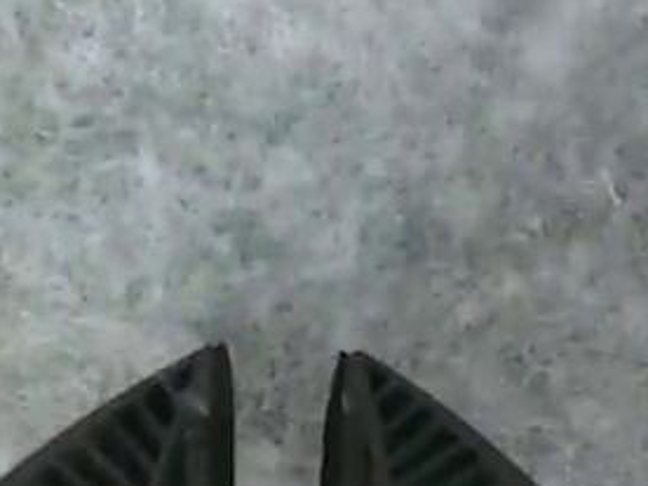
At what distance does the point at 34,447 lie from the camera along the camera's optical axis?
0.131 metres

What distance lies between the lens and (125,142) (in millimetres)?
128

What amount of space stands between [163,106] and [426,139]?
0.033 metres

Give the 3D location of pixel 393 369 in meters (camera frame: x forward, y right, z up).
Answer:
(0.124, 0.008, -0.015)

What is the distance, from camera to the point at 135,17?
5.01 inches

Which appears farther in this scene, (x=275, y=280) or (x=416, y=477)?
(x=275, y=280)

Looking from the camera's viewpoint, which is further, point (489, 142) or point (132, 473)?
point (489, 142)

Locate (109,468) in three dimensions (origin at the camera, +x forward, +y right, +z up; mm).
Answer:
(104, -21, -22)

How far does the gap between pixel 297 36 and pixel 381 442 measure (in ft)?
0.167

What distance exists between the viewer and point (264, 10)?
12.9 centimetres

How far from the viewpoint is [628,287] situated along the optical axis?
0.139 meters

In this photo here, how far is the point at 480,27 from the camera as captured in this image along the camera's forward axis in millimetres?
133

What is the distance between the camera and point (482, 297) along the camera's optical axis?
13.6 centimetres

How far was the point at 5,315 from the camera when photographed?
12.8 cm

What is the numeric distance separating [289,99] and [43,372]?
0.045m

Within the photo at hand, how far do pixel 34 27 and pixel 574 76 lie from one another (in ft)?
0.221

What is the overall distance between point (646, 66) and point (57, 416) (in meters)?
0.086

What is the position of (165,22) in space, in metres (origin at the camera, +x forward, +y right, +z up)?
(0.128, -0.019, 0.027)

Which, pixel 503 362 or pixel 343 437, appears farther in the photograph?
pixel 503 362

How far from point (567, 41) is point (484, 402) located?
4.8 centimetres

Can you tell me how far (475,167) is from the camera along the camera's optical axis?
0.440 ft
